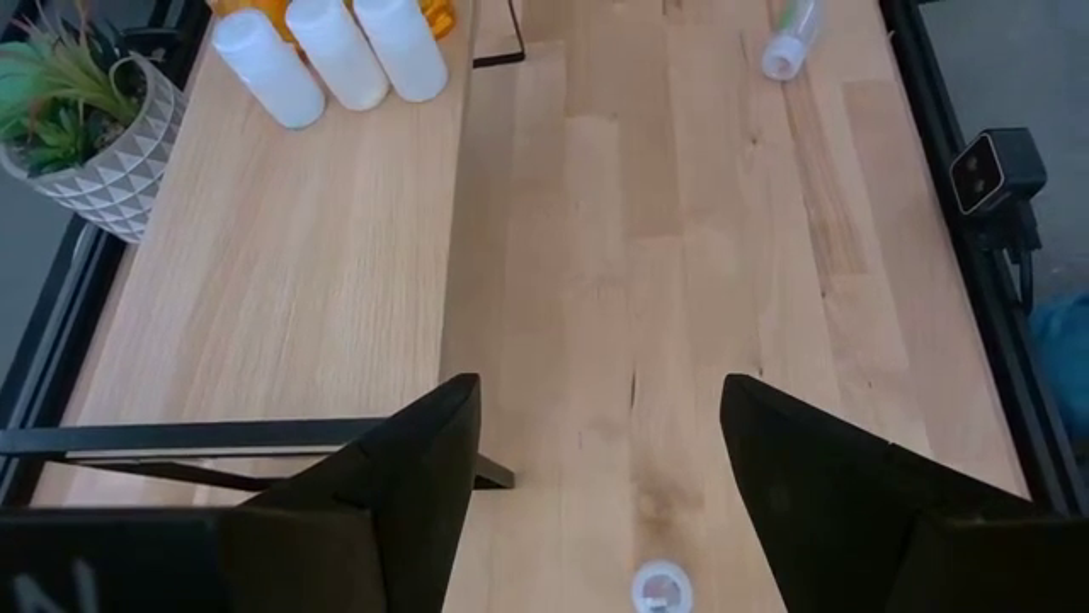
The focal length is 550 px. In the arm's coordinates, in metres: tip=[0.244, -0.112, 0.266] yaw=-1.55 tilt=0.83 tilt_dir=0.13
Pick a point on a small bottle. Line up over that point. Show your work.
Small bottle: at (256, 51)
Where the gripper would land: (620, 535)
Error right in the image ≈ -0.178 m
Error up in the image ≈ 0.227 m
Image right, in the arm's axes = (cos(yaw), sin(yaw)) = (cos(-1.55), sin(-1.55)) = (0.021, -1.000)
Image up, in the arm's axes = (-sin(yaw), cos(yaw)) = (1.000, 0.021)
Move = error right × image right + error up × image up = -0.178 × (0.021, -1.000) + 0.227 × (1.000, 0.021) = (0.223, 0.183) m
New position = tip + move = (0.244, -0.112) + (0.223, 0.183) = (0.467, 0.071) m
Distance to move = √(0.223² + 0.183²) = 0.288 m
Already lined up (within 0.02 m)? 0.288 ≥ 0.02, so no
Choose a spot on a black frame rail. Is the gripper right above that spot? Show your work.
Black frame rail: at (1052, 477)
Where the gripper would land: (620, 535)
Error right in the image ≈ 0.258 m
Error up in the image ≈ 0.028 m
Image right, in the arm's axes = (cos(yaw), sin(yaw)) = (cos(-1.55), sin(-1.55)) = (0.021, -1.000)
Image up, in the arm's axes = (-sin(yaw), cos(yaw)) = (1.000, 0.021)
Move = error right × image right + error up × image up = 0.258 × (0.021, -1.000) + 0.028 × (1.000, 0.021) = (0.033, -0.257) m
New position = tip + move = (0.244, -0.112) + (0.033, -0.257) = (0.277, -0.369) m
Distance to move = √(0.033² + (-0.257)²) = 0.259 m
Lined up (within 0.02 m)? 0.259 ≥ 0.02, so no
